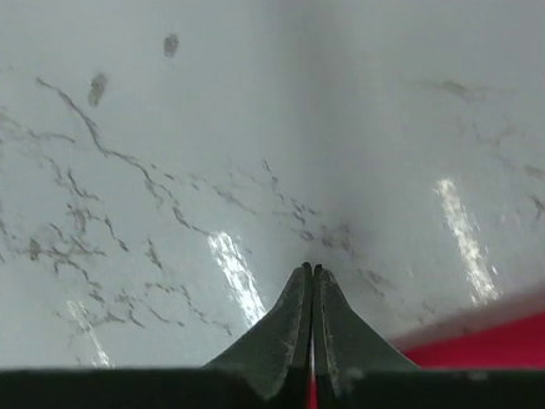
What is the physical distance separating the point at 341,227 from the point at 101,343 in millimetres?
90

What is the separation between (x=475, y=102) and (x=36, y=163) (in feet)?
0.441

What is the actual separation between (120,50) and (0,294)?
0.092m

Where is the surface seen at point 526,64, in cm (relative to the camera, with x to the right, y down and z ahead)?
(7.1, -3.9, 13.0)

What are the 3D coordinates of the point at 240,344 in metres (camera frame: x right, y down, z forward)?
(-0.006, 0.026, 0.090)

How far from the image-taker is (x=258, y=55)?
141mm

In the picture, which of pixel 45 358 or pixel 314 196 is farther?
pixel 45 358

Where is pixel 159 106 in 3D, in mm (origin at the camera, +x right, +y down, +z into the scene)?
(-33, -29, 149)

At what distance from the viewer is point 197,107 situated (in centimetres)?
14.7

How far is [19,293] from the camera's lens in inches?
6.70

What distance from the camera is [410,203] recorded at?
0.143 metres

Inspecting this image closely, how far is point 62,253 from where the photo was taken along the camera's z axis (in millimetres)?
164

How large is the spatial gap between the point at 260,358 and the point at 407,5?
10.3cm

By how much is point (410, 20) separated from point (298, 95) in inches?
1.48

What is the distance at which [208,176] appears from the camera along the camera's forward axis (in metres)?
0.151

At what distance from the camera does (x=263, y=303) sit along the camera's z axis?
157 mm

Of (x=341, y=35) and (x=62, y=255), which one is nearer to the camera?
(x=341, y=35)

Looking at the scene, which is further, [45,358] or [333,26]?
[45,358]

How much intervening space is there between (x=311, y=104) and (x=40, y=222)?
95 mm

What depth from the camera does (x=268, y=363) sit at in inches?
3.14

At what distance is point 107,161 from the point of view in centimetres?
15.5
